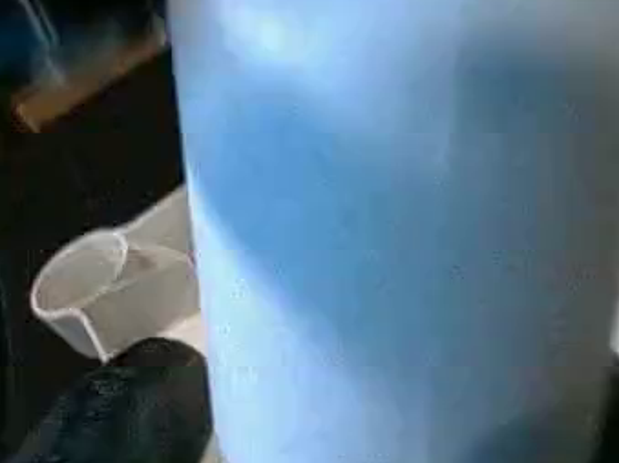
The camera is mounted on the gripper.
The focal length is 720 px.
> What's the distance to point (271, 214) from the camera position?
It's 6.6 cm away.
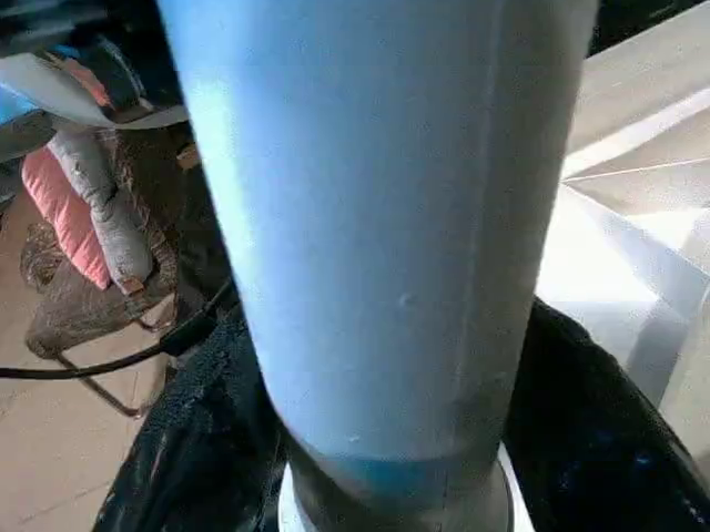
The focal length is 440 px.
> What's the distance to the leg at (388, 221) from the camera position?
It's 4.7 cm away.
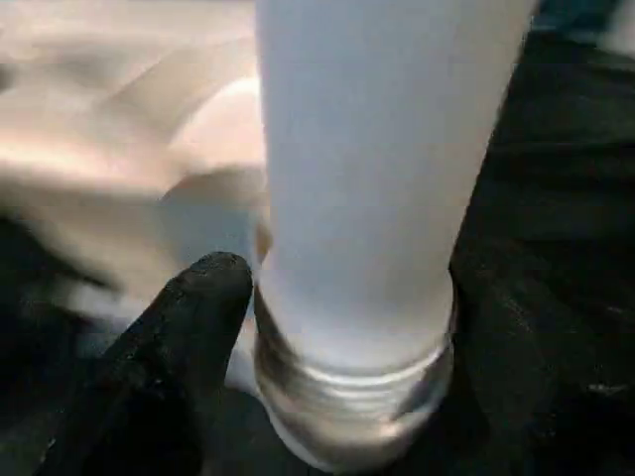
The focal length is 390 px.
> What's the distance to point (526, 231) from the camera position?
It's 21.7 cm away.
